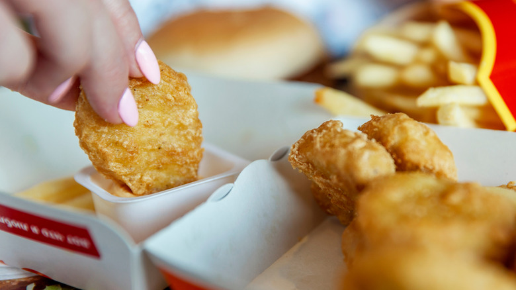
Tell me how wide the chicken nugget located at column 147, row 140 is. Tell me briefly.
Probably around 3.5 centimetres.
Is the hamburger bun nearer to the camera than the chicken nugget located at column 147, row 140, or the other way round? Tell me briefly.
That would be the chicken nugget.
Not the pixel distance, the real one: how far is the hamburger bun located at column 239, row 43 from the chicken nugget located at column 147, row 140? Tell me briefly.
Around 20.5 centimetres, point to point.
